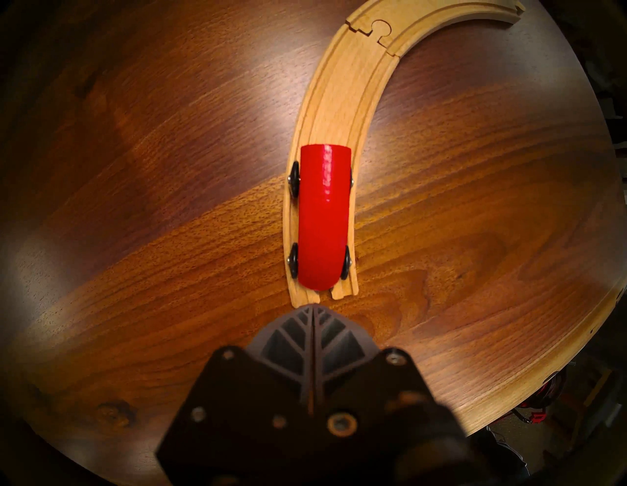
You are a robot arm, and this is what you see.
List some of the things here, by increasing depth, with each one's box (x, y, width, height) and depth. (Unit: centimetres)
- red toy train car: [288, 144, 65, 147], 11.1 cm
- wooden train track: [283, 0, 241, 307], 12.6 cm

